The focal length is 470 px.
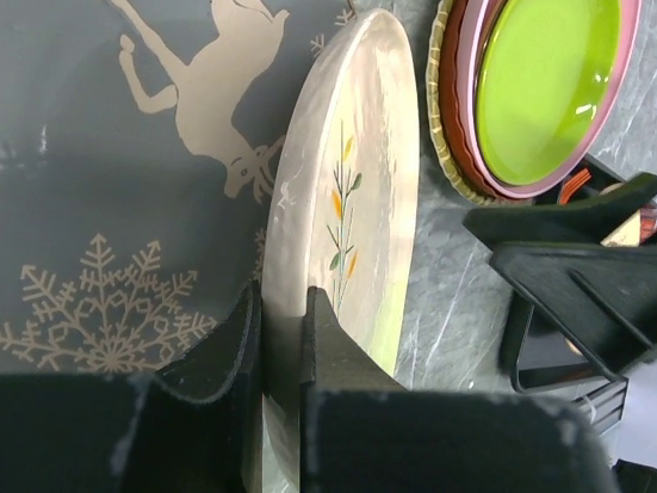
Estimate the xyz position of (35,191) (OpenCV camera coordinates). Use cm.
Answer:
(-9.9, -1.9, 15.3)

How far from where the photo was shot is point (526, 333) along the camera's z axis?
445mm

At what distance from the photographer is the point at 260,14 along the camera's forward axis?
0.20 metres

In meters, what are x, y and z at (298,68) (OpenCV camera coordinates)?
(-0.014, -0.085, 0.222)

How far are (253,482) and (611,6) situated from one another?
0.37 metres

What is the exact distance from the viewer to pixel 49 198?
0.513 feet

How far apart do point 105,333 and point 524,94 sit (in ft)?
0.97

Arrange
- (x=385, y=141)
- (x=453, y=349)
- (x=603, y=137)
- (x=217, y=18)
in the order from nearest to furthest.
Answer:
(x=217, y=18), (x=385, y=141), (x=453, y=349), (x=603, y=137)

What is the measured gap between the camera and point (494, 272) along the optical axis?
42.6 cm

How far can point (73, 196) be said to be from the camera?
0.16 metres

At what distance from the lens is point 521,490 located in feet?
0.10

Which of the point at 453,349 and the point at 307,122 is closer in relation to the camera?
the point at 307,122

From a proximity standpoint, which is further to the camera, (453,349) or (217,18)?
(453,349)

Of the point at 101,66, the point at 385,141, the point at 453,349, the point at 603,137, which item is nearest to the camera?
the point at 101,66

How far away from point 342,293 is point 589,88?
0.887 feet

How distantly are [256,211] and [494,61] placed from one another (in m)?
0.17

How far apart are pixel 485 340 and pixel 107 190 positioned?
1.213ft

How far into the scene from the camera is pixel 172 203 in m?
0.19

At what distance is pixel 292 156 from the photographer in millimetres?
123

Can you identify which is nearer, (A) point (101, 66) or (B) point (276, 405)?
(B) point (276, 405)

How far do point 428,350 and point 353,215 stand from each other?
0.672ft

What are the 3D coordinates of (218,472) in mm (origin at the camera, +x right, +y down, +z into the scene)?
(-15, 31, 64)

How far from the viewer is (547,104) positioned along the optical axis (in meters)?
0.34
